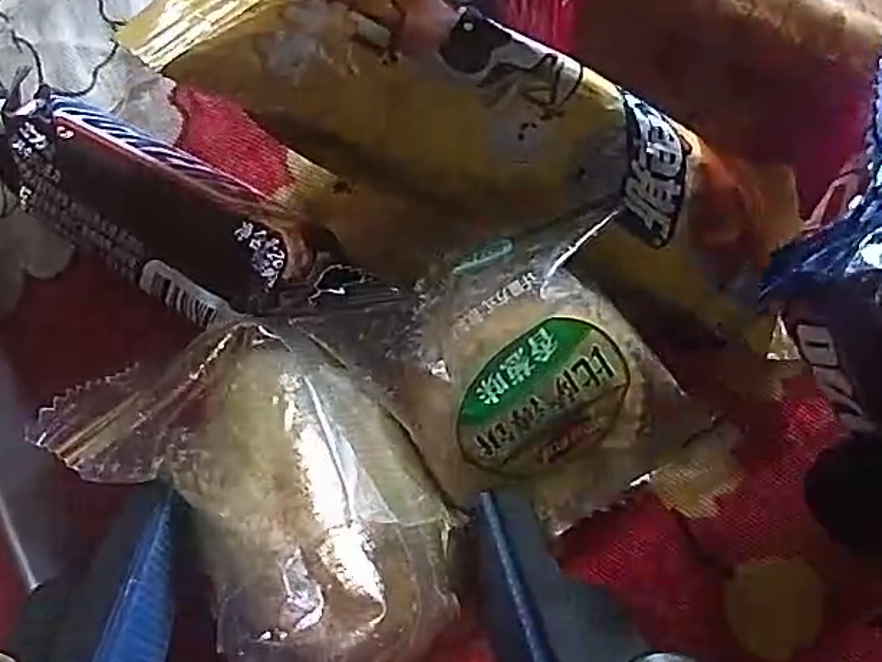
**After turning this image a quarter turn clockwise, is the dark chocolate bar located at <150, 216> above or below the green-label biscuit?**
above

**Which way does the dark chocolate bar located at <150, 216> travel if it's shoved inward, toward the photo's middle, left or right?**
right

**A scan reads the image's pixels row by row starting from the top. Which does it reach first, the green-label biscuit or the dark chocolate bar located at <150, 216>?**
the dark chocolate bar

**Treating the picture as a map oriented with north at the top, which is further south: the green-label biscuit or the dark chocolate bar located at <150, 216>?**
the green-label biscuit

